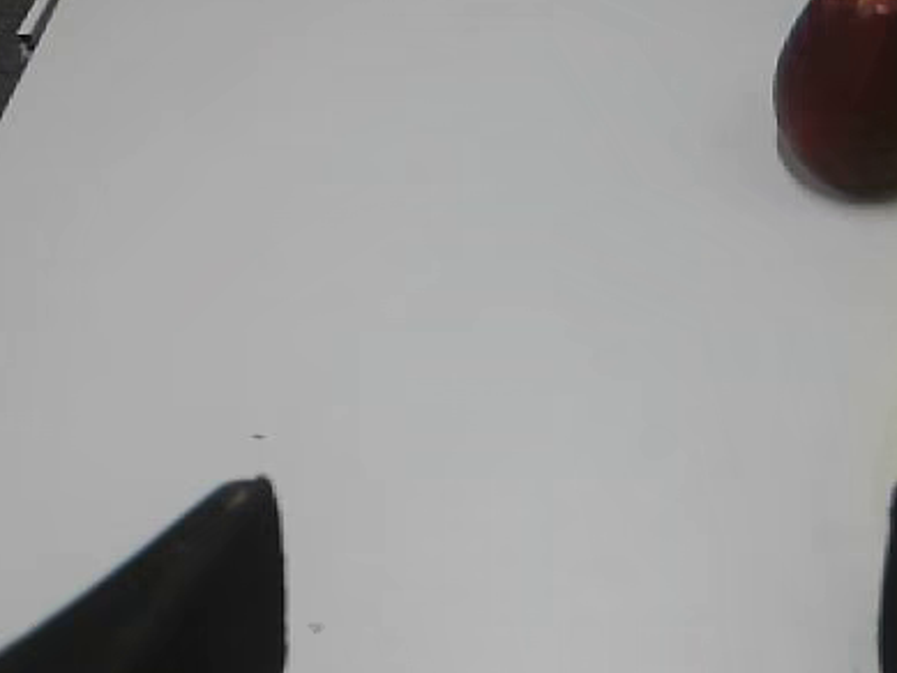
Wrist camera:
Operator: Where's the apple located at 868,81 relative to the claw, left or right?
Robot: Right.
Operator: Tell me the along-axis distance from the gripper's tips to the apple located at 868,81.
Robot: ~0.31 m.
